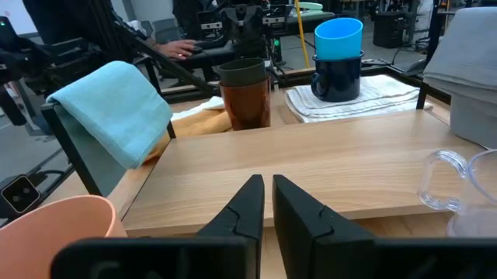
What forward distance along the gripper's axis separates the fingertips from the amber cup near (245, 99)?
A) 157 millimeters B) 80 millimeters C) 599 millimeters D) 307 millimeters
D)

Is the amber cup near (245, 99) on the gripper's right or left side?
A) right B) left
B)

